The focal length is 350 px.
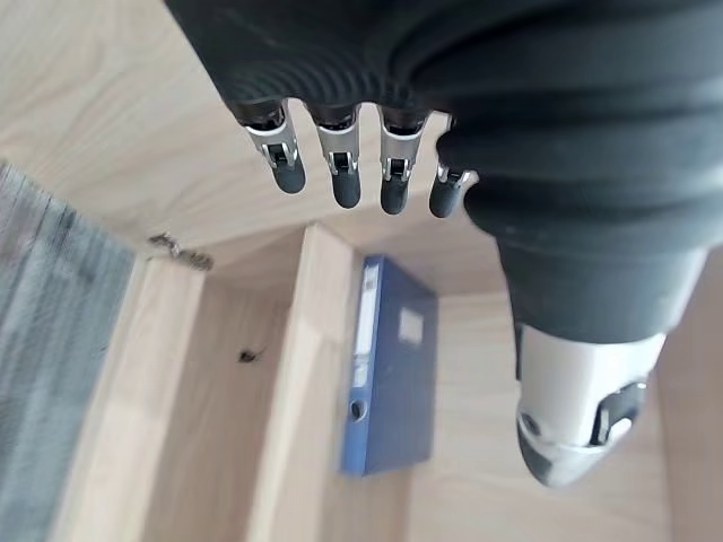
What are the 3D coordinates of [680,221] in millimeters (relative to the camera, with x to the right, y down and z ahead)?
(45, -10, 52)

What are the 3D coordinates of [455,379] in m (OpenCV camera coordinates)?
(0.144, 0.154, 0.604)

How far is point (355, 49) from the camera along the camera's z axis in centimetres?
6.1

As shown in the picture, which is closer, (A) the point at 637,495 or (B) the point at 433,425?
(A) the point at 637,495

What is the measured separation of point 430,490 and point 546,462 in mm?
503

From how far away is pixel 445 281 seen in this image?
0.590 meters

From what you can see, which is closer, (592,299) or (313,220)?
(592,299)

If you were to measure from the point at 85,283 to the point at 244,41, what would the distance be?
70.2 centimetres

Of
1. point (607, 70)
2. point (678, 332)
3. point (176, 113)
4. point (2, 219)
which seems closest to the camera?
point (607, 70)

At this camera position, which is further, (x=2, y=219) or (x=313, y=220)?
(x=2, y=219)

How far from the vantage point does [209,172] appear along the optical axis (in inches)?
15.68

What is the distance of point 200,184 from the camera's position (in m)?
0.421

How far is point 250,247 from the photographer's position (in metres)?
0.545

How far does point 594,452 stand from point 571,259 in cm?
9.4

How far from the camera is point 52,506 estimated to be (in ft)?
1.770

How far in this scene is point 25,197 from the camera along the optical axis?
0.540 m

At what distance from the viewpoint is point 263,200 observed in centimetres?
42.6

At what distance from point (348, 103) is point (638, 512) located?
0.616 m

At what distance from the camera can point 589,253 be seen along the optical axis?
0.065m

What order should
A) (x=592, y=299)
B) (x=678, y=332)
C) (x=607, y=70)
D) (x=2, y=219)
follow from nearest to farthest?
(x=607, y=70) → (x=592, y=299) → (x=678, y=332) → (x=2, y=219)

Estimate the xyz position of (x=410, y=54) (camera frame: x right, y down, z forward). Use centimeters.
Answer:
(0.6, -3.6, 5.5)

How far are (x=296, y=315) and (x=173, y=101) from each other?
234 millimetres

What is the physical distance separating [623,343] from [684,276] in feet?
0.078
